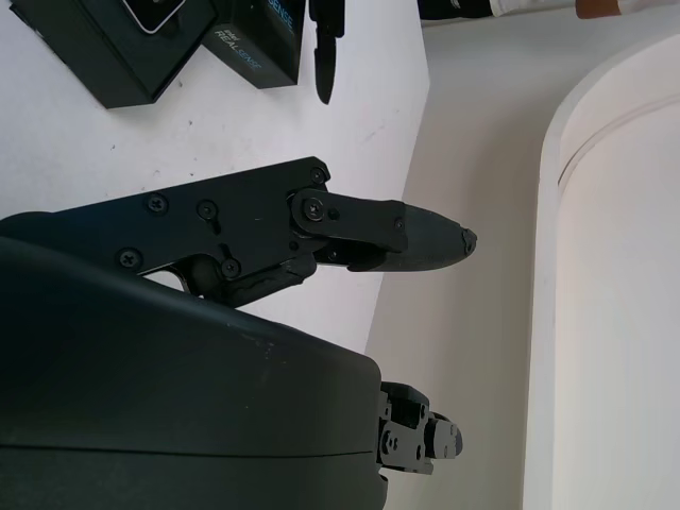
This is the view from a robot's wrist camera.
Depth estimate for pixel (x=186, y=164), please.

295 mm

Depth estimate for pixel (x=630, y=136), please.

962 mm

Depth estimate for pixel (x=455, y=70), please.

1227 mm

Depth estimate for pixel (x=444, y=63), please.

1252 mm

Depth estimate for pixel (x=138, y=21), please.

201 mm

Depth estimate for pixel (x=432, y=355), please.

912 mm

Please tell me the depth of pixel (x=531, y=148) as seen from the camera.

1046 mm

